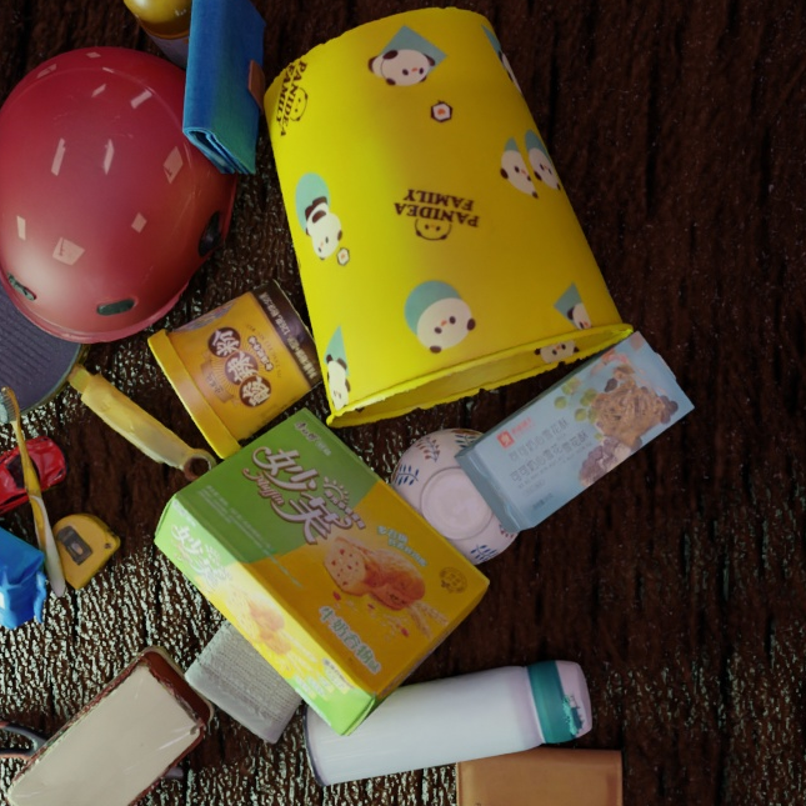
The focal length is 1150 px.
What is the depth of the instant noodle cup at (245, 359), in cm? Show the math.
Edges: (180, 401), (304, 322)
Actual span across the line of sight ≈ 12.0 cm
Apparent span = sqrt((304 - 180)^2 + (401 - 322)^2) = 147 px
Depth = focal length * actual span / apparent span = 1150 * 12.0 / 147 = 93.9 cm
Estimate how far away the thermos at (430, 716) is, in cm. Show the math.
Edges: (307, 750), (588, 694)
Actual span across the line of sight ≈ 23.0 cm
Apparent span = sqrt((588 - 307)^2 + (750 - 694)^2) = 287 px
Depth = focal length * actual span / apparent span = 1150 * 23.0 / 287 = 92.2 cm
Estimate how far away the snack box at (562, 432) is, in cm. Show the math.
Edges: (483, 498), (669, 367)
Actual span across the line of sight ≈ 17.5 cm
Apparent span = sqrt((669 - 483)^2 + (498 - 367)^2) = 228 px
Depth = focal length * actual span / apparent span = 1150 * 17.5 / 228 = 88.3 cm
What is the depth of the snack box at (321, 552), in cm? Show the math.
Edges: (216, 465), (418, 666)
Actual span across the line of sight ≈ 21.9 cm
Apparent span = sqrt((418 - 216)^2 + (666 - 465)^2) = 285 px
Depth = focal length * actual span / apparent span = 1150 * 21.9 / 285 = 88.4 cm
